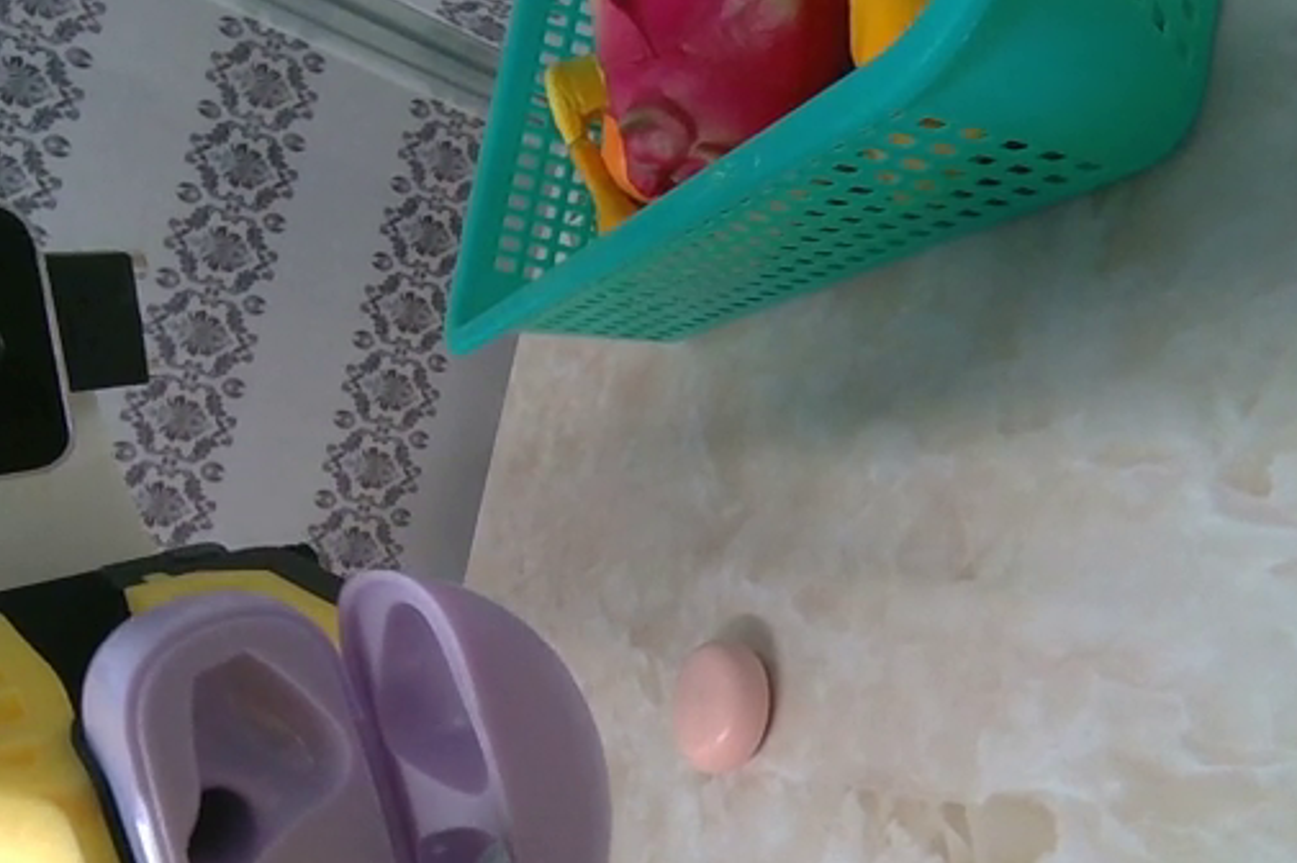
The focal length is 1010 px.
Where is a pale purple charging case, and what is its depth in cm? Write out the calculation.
Pixel: (294, 779)
Endpoints: (86, 729), (608, 829)
Size in the image = sqrt((608 - 86)^2 + (829 - 729)^2) = 531 px
Actual size: about 5.1 cm
Distance = focal length * actual size / size in the image = 1010 * 5.1 / 531 = 9.7 cm
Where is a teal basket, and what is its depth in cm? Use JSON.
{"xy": [1046, 78], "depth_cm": 22.2}
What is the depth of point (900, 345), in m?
0.346
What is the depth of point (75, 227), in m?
0.646
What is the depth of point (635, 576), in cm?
48.5
